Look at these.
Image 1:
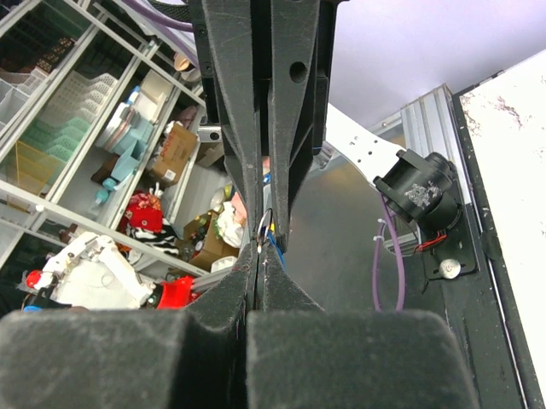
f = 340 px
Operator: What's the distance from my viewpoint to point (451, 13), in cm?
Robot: 54.3 centimetres
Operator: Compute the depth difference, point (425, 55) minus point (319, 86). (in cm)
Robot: 42.9 centimetres
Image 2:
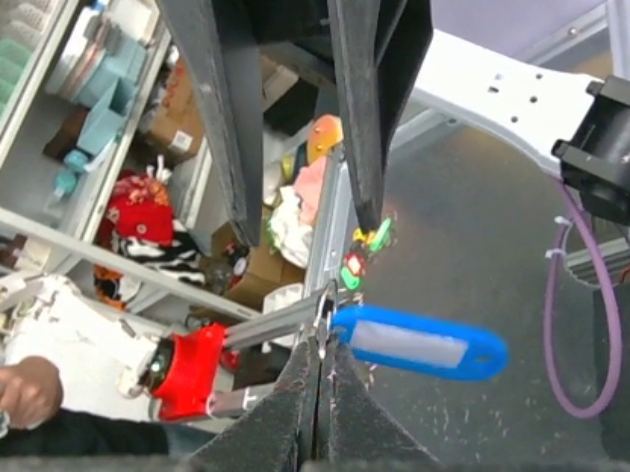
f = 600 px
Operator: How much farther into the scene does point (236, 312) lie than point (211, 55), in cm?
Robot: 200.7 centimetres
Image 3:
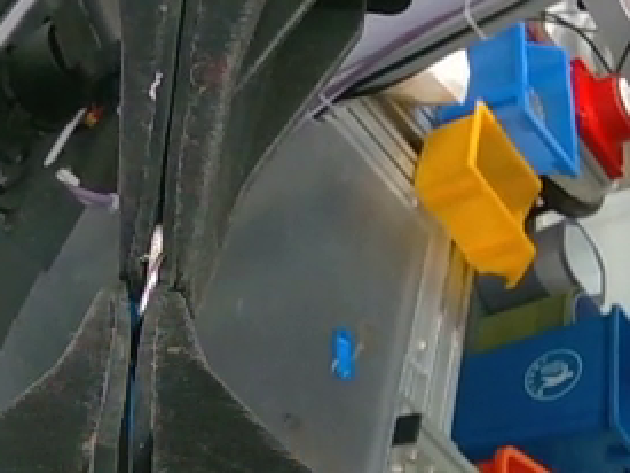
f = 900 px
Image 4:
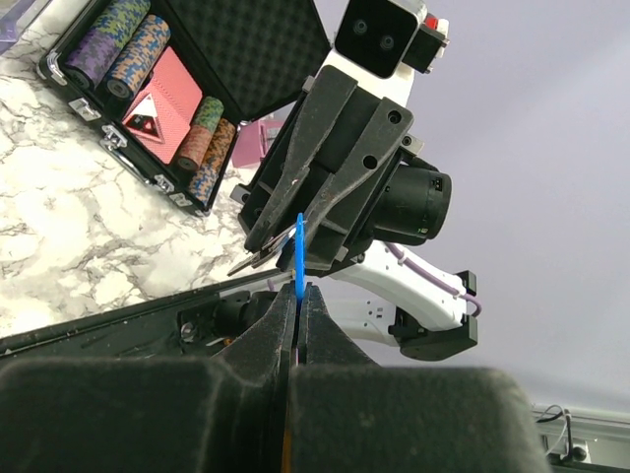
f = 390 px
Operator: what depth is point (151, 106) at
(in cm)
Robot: 54.5 centimetres
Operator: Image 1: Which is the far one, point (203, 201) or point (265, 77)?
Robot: point (203, 201)
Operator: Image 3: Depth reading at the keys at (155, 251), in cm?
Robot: 14.3 centimetres
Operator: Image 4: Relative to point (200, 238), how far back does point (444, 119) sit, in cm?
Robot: 12.0 centimetres
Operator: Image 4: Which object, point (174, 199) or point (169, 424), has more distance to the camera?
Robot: point (174, 199)
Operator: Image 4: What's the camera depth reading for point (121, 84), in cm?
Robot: 48.7 centimetres
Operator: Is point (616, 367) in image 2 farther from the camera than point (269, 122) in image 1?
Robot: yes
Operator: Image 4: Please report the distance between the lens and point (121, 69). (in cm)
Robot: 48.7 centimetres
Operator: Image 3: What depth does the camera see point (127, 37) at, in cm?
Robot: 13.9 centimetres
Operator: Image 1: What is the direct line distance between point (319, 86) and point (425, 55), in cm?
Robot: 54.1 centimetres
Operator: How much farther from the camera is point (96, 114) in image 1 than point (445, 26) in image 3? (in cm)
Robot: 125.3 centimetres
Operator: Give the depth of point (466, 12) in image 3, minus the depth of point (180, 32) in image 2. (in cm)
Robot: 68.3 centimetres
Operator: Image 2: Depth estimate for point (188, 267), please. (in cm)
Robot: 206.5 centimetres
